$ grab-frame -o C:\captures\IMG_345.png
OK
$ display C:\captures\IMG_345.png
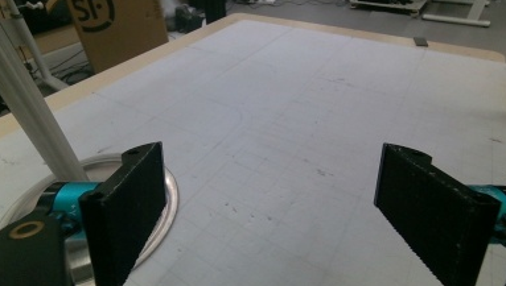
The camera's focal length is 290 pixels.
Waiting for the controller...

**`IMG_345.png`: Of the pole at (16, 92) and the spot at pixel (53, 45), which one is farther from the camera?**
The spot at pixel (53, 45).

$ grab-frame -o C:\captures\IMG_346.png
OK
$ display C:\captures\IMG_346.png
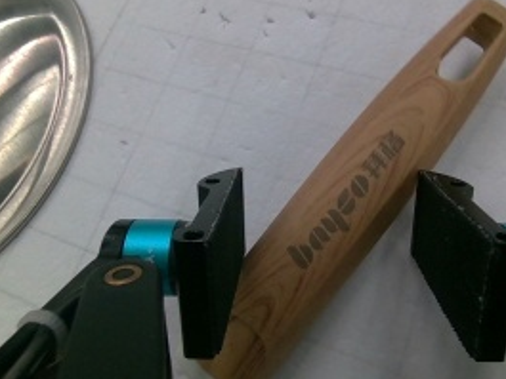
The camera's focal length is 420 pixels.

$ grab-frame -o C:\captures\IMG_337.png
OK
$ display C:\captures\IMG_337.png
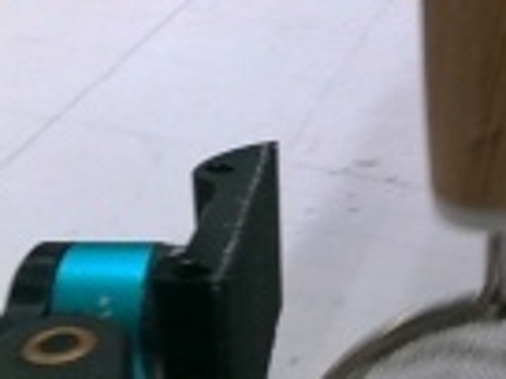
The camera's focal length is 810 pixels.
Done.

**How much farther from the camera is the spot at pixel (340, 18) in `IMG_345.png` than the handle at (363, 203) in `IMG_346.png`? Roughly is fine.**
275 cm.

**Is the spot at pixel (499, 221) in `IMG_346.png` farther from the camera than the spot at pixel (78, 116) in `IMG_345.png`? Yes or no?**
No.

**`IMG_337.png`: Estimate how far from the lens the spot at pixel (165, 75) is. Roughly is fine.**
46 cm.

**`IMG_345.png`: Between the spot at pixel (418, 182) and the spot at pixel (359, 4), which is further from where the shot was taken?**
The spot at pixel (359, 4).

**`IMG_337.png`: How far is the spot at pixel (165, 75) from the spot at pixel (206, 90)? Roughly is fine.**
3 cm.

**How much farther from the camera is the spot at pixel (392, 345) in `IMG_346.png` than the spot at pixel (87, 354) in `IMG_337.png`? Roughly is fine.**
3 cm.

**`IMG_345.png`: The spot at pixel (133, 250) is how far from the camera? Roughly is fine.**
8 cm.

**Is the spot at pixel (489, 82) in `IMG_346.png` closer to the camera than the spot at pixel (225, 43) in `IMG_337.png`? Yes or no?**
Yes.

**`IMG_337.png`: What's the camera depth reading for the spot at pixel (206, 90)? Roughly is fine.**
44 cm.

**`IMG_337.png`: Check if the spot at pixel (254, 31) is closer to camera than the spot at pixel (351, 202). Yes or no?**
No.

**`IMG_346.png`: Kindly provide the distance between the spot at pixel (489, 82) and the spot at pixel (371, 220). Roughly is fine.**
5 cm.

